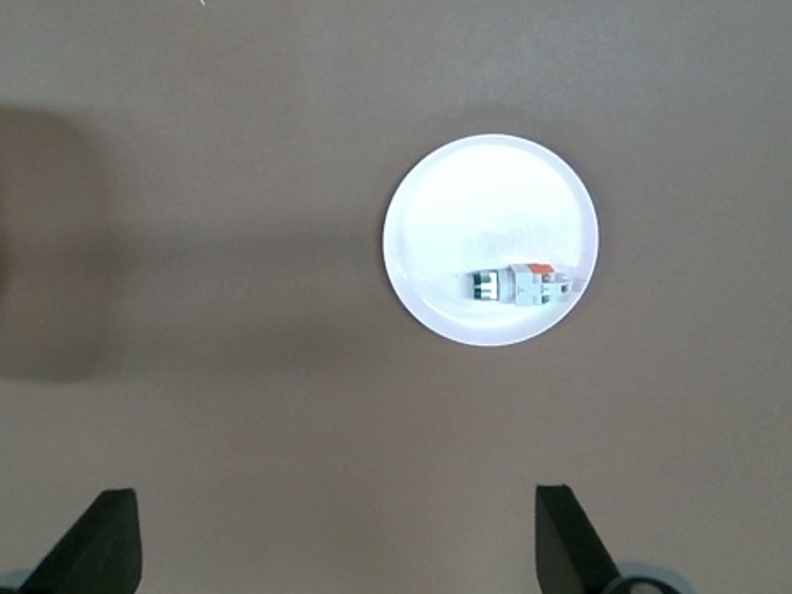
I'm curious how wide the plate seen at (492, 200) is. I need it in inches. I'd say 7.2 in.
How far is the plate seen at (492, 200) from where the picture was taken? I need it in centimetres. 58.1 cm, roughly.
